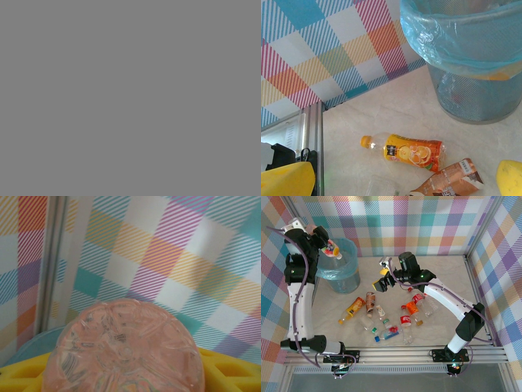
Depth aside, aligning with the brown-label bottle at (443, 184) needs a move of 2.9 inches right and 8.1 inches down.
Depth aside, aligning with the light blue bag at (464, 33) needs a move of 3.2 inches right and 1.8 inches up.
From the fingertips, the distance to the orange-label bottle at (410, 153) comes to 11.8 inches.
